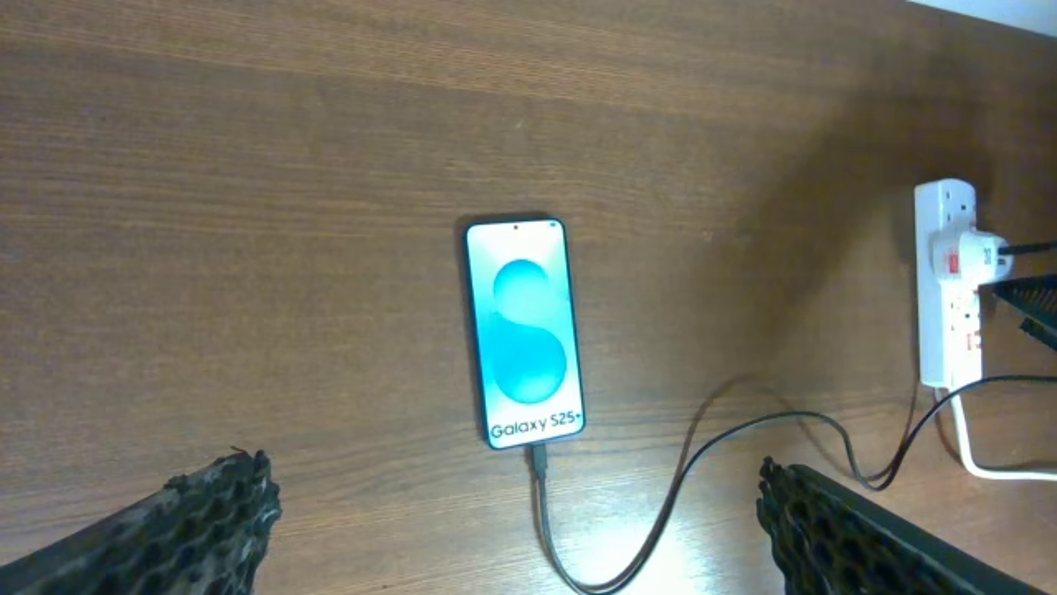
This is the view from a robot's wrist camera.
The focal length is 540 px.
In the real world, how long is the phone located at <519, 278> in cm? 15.7 centimeters
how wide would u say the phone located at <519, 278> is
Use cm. 7.4 centimeters
